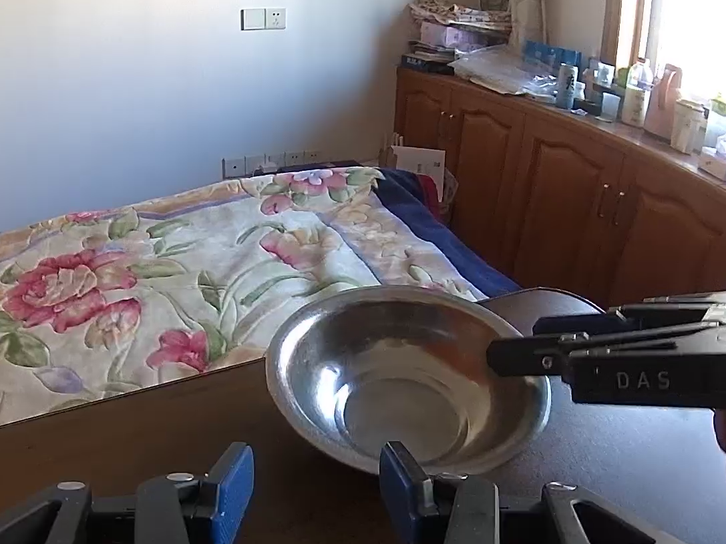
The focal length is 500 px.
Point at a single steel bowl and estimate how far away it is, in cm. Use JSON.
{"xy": [409, 385], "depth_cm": 24.0}
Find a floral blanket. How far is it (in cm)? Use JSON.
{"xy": [81, 304], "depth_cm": 78.5}
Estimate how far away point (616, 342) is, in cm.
16.4
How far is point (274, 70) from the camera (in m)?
1.710
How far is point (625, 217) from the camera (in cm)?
110.0
